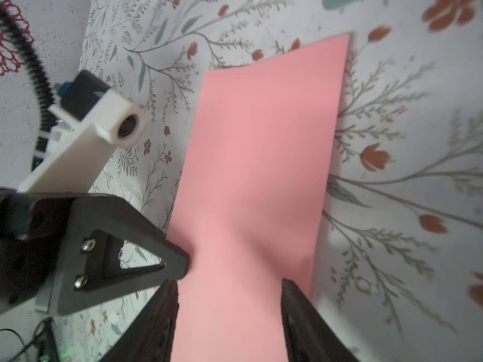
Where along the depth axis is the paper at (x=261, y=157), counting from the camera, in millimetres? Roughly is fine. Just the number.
128
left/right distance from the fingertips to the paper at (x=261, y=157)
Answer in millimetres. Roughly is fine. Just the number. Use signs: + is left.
-22
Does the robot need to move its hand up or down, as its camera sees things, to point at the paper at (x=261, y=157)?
up
